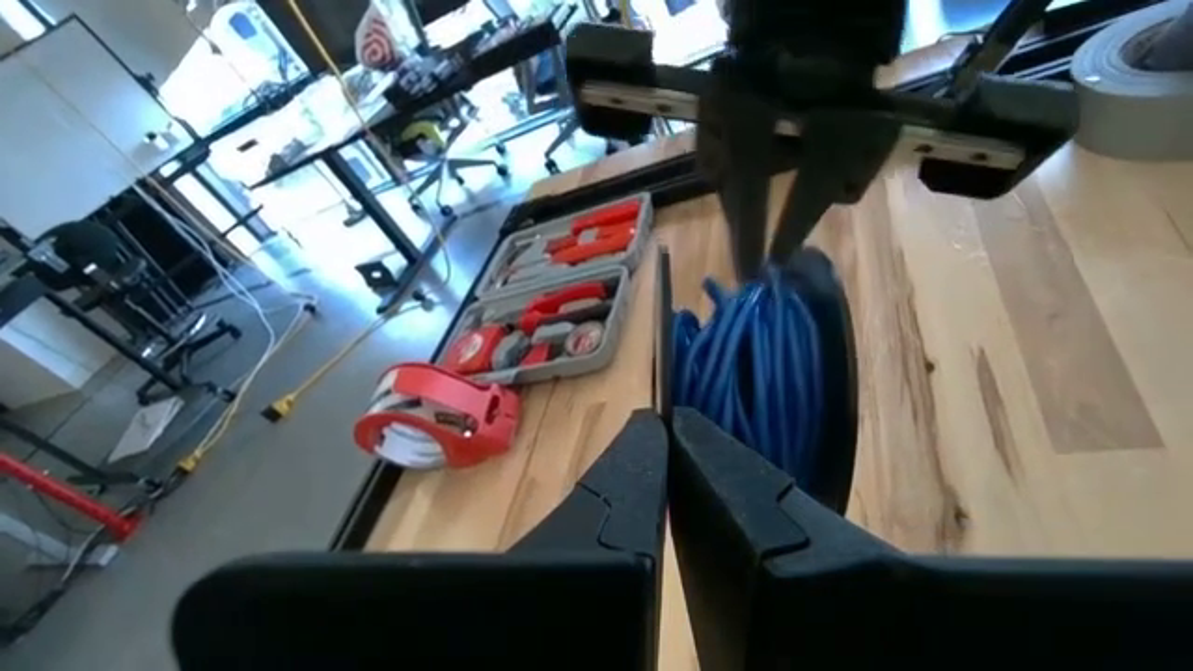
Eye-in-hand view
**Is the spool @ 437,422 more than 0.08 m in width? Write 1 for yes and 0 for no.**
1

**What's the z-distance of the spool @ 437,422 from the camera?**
The depth is 49.4 cm.

